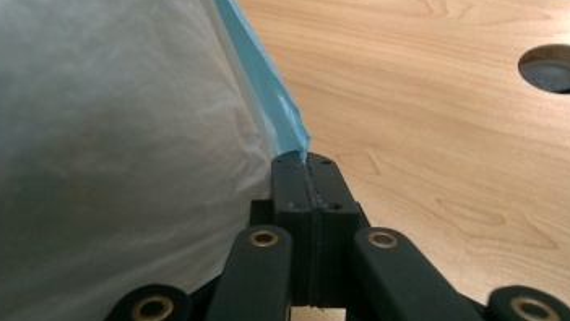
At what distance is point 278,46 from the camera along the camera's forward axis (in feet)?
1.065

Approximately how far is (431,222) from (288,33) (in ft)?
0.709

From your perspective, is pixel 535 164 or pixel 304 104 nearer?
pixel 535 164

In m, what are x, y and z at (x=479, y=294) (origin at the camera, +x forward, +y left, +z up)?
(0.183, -0.099, -0.068)

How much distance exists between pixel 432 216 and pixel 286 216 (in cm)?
15.9

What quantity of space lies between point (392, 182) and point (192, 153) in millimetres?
138

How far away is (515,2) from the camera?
0.298 metres

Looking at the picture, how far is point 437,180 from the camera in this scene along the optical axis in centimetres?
22.2

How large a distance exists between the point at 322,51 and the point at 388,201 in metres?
0.153

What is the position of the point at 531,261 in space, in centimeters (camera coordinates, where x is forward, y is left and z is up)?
(18.7, -12.8, -5.3)

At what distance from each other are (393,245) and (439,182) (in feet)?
0.552

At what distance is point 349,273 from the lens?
77mm

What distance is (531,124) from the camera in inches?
9.12

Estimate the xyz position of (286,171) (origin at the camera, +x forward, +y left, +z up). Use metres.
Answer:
(0.102, 0.000, -0.003)

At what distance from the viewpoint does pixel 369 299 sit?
0.063 metres

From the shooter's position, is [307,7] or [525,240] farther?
[307,7]

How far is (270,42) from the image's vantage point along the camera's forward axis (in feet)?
1.082

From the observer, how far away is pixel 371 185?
0.751 ft

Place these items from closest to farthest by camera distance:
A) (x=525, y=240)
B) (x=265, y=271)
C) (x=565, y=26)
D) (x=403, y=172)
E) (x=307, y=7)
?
(x=265, y=271) → (x=525, y=240) → (x=403, y=172) → (x=565, y=26) → (x=307, y=7)

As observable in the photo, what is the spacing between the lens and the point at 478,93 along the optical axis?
25.3 centimetres

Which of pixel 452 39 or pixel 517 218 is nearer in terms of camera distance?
pixel 517 218

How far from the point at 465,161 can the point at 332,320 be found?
0.128 meters

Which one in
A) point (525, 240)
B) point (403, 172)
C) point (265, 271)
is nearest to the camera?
point (265, 271)
